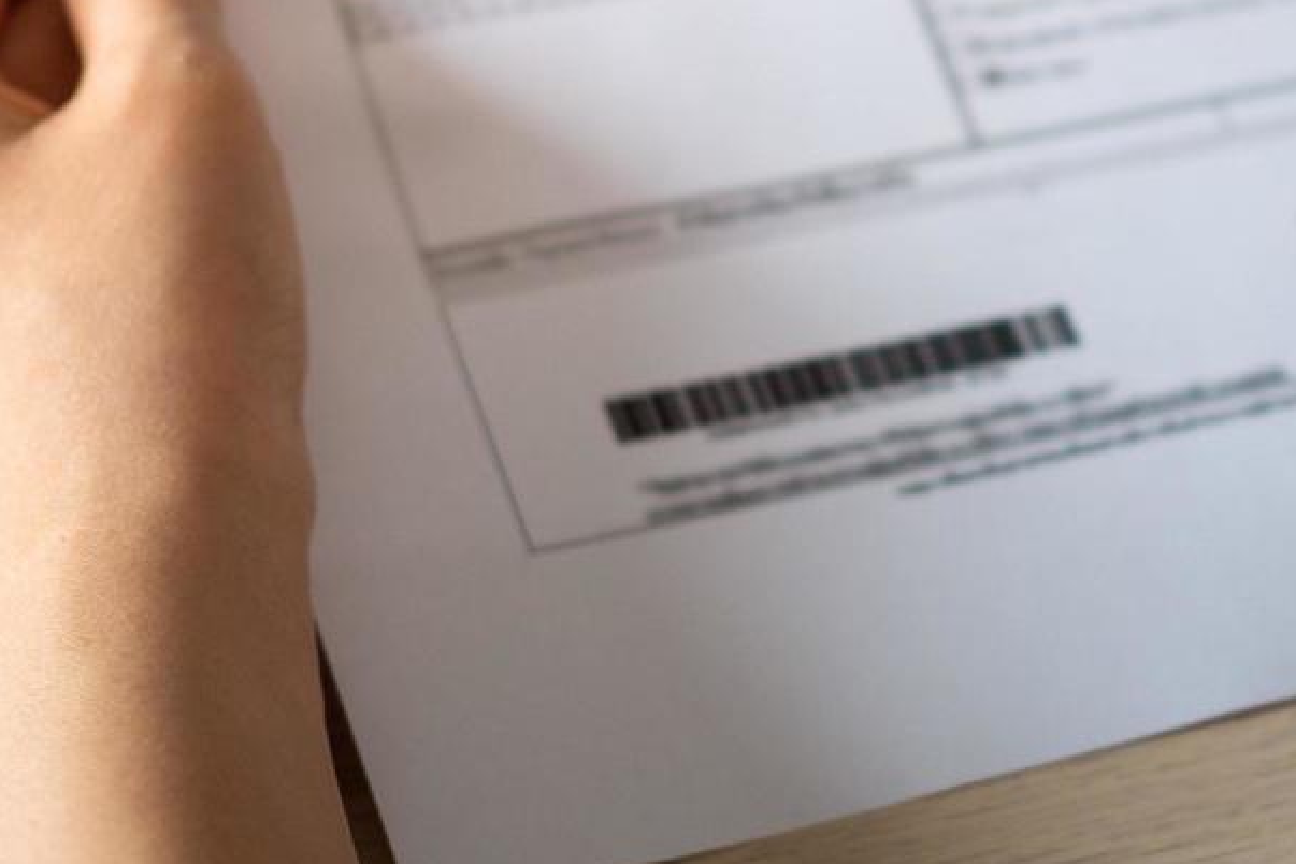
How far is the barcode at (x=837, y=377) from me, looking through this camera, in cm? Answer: Around 45.5 centimetres.
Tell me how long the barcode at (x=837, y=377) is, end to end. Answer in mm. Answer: Around 66 millimetres.
